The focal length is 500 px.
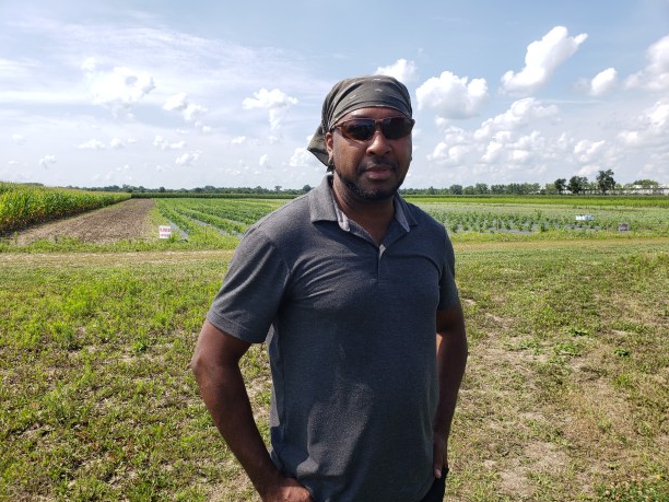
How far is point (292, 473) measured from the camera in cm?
171

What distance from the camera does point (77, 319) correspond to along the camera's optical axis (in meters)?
7.71

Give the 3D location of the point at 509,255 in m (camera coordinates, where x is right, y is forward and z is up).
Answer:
(5.50, 15.51, -0.14)

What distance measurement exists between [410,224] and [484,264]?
39.9 ft

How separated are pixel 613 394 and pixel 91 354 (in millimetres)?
6221

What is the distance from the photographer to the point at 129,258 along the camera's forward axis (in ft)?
50.3

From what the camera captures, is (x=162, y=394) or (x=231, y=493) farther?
(x=162, y=394)

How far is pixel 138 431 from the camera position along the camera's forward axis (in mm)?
4571

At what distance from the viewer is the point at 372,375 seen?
1611mm

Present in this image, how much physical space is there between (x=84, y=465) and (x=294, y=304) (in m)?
3.47

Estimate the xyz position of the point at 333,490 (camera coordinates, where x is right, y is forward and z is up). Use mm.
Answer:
(-2, 1649, -796)

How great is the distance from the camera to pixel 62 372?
5.81 metres

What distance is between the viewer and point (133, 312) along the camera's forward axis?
823cm

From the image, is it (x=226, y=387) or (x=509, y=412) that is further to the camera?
(x=509, y=412)

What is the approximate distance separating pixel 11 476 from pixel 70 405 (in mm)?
1155

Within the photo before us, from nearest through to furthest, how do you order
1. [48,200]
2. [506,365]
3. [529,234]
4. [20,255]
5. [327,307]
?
1. [327,307]
2. [506,365]
3. [20,255]
4. [529,234]
5. [48,200]

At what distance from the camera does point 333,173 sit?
1.92 meters

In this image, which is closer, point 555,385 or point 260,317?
point 260,317

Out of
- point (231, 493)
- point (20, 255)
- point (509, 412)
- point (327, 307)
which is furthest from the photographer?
point (20, 255)

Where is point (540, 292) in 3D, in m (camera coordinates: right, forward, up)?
(4.10, 9.85, -0.83)

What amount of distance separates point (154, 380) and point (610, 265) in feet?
38.2

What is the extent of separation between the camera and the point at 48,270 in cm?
1222

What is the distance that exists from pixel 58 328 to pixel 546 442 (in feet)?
21.3
